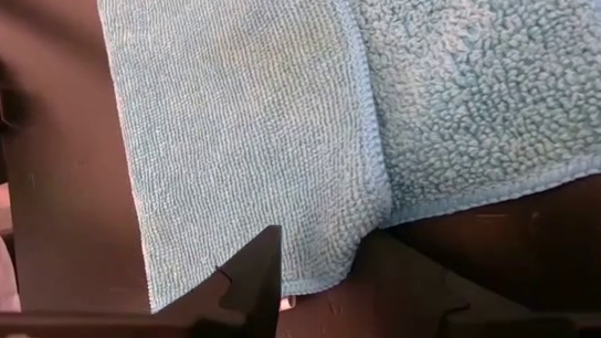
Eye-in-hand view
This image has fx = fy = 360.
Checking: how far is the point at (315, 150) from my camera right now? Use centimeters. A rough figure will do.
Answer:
11
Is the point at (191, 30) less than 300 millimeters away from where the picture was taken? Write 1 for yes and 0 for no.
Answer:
1
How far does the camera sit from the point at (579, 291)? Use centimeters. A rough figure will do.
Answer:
8
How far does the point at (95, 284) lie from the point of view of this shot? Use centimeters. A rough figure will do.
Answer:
19
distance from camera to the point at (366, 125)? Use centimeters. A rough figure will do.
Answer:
10
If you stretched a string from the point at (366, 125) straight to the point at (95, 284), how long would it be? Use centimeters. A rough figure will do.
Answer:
18
